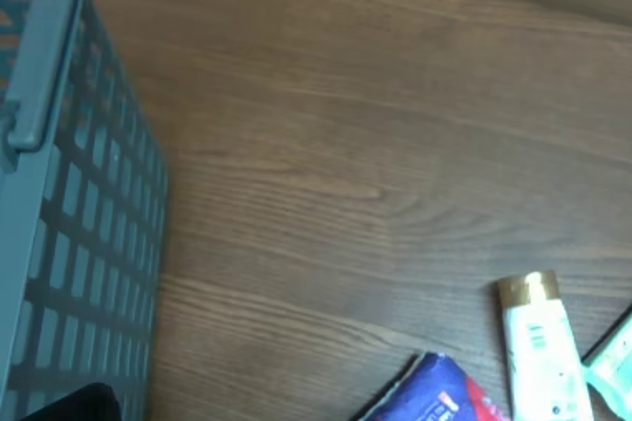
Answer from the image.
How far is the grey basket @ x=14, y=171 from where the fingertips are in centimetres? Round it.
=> ~19 centimeters
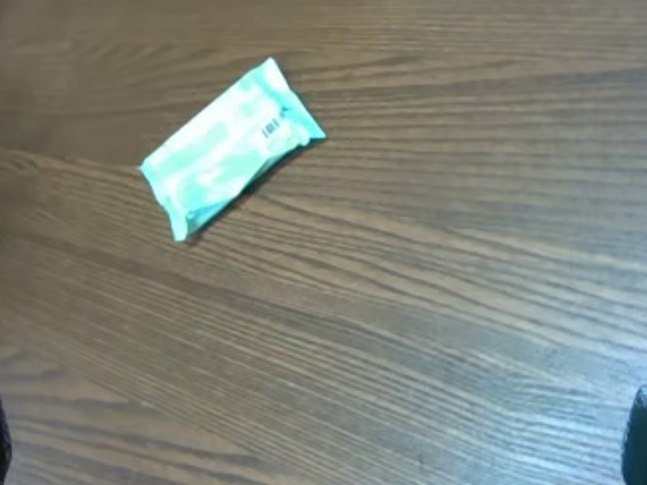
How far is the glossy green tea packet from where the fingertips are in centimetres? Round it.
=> ~38 centimeters
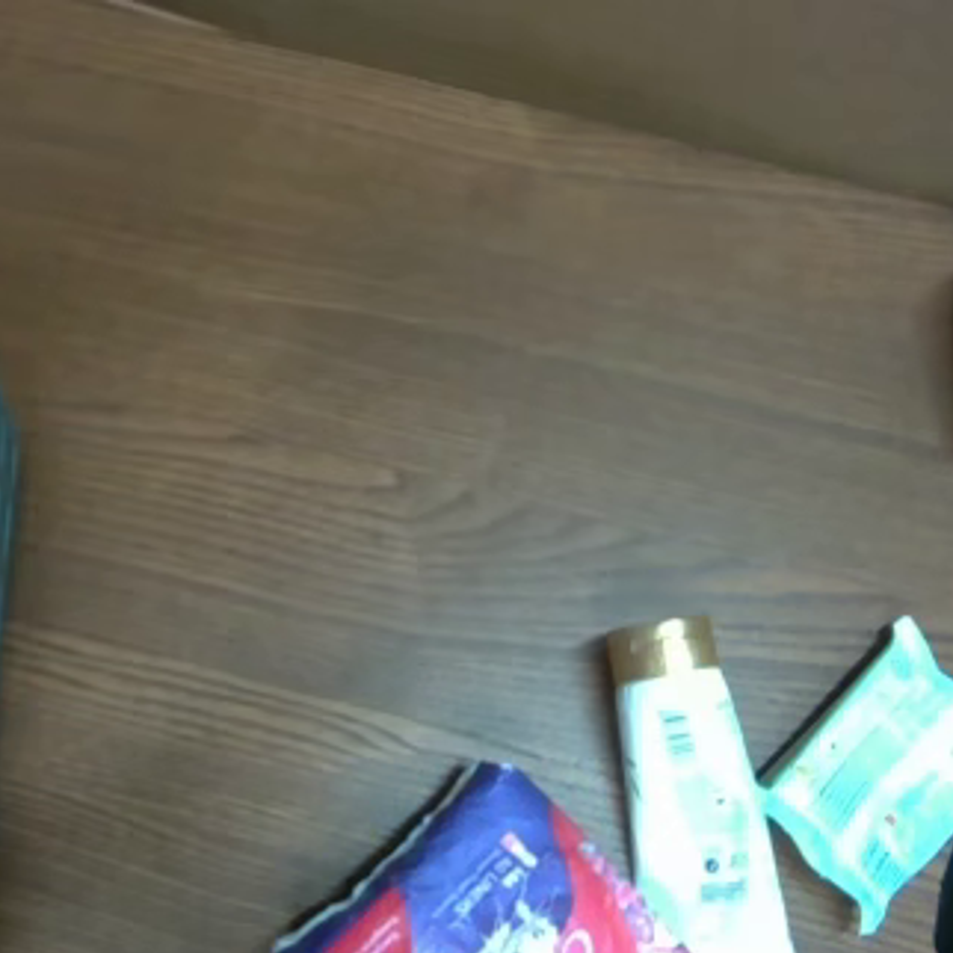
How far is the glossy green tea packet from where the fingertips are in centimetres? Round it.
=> ~43 centimeters
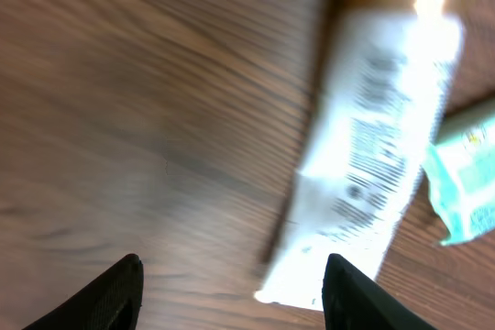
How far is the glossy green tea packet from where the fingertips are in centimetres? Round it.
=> ~15 centimeters
